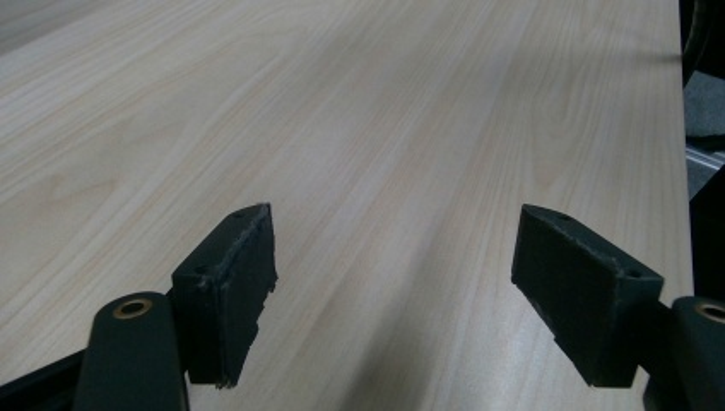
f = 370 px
> Please identify which of the spot at (517, 175) and the spot at (431, 369) is nearest the camera.
It's the spot at (431, 369).
> What distance is there between the spot at (517, 175) and the spot at (262, 319)? Round it.
Somewhere around 13 centimeters.
> Need depth of the spot at (76, 276) from the camera. Round it.
Its depth is about 13 centimeters.
